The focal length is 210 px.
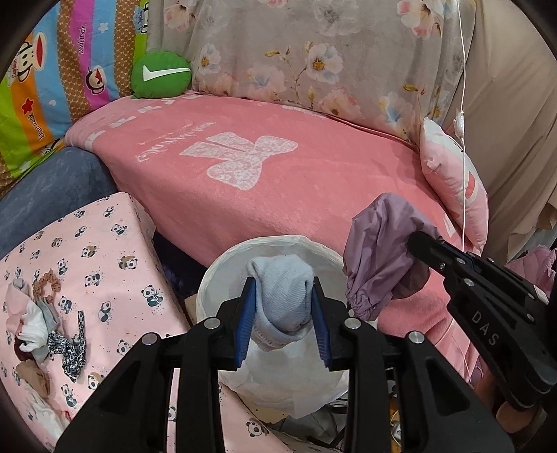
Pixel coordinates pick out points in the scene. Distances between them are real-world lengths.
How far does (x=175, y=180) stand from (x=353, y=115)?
0.721 meters

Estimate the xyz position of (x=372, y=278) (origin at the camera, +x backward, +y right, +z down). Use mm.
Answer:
(-162, 73, 41)

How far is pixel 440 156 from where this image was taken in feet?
1.379

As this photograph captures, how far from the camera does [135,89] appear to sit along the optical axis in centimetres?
73.9

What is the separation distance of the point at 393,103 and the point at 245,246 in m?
0.773

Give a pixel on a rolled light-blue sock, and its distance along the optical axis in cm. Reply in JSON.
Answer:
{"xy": [282, 296], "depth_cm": 11.4}

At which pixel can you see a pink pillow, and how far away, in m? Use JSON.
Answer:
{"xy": [452, 181], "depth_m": 0.422}

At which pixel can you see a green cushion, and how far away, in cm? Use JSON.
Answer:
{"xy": [162, 74], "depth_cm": 74.6}

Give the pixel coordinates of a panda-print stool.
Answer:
[97,251]

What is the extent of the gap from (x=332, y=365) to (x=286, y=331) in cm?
5.3

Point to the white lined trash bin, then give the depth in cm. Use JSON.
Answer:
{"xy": [222, 275], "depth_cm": 29.8}

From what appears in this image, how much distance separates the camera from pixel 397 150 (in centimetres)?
66.5

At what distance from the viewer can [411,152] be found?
0.694 metres

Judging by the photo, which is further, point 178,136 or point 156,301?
point 178,136

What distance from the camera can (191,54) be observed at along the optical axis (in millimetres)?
775

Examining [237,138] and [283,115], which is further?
[283,115]

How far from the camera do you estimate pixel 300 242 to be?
0.334m

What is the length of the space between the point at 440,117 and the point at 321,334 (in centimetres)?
88.8

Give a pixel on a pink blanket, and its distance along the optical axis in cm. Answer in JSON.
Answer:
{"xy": [278, 181], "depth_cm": 41.1}

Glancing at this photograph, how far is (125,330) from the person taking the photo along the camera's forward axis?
200 millimetres

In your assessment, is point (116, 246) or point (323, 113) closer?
point (116, 246)

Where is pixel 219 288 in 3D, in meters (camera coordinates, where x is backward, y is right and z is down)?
(-0.296, -0.093, 0.087)

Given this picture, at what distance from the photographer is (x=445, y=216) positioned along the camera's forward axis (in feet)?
1.591
